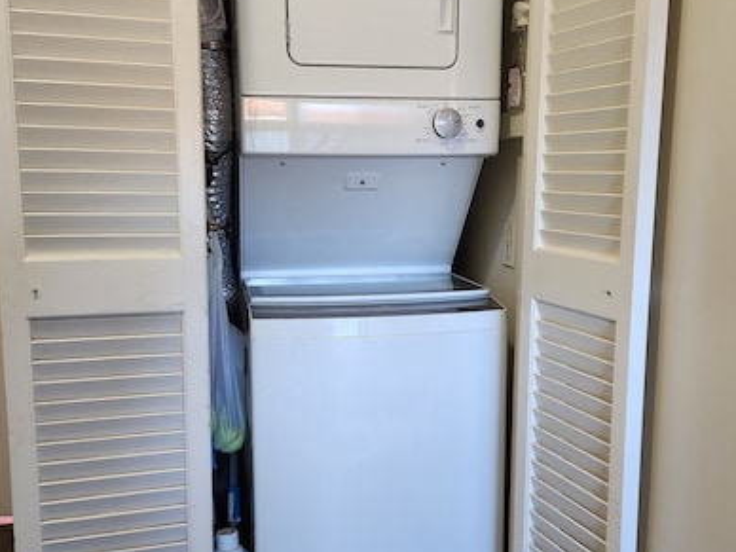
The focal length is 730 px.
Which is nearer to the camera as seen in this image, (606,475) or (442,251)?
(606,475)

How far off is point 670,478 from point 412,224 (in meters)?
0.90

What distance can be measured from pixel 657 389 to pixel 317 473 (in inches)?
29.3

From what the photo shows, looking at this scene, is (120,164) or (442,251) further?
(442,251)

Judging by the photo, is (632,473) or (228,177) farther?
(228,177)

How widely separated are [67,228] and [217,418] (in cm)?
58

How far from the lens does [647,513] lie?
4.31 ft

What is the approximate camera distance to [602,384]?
4.39 feet

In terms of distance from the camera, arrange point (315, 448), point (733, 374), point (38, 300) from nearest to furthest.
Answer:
point (733, 374) → point (38, 300) → point (315, 448)

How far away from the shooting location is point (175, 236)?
137cm

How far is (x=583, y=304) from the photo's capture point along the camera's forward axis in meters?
1.36

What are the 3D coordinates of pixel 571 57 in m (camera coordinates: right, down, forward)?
(0.39, -0.42, 1.40)

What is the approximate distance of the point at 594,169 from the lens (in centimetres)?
134

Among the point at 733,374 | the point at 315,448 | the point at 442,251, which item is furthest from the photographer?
the point at 442,251

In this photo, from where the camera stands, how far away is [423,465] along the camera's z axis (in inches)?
65.4

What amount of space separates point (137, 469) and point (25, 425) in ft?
0.72

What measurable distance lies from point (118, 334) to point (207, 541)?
0.45 meters

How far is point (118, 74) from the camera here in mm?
1314

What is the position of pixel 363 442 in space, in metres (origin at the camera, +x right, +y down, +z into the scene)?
(-0.01, 0.38, 1.62)

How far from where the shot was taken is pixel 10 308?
1.30 metres

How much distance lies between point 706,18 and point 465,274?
1.11 meters

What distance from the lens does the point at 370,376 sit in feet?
5.29

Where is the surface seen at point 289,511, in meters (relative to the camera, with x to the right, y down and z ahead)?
(-0.17, 0.52, 1.61)
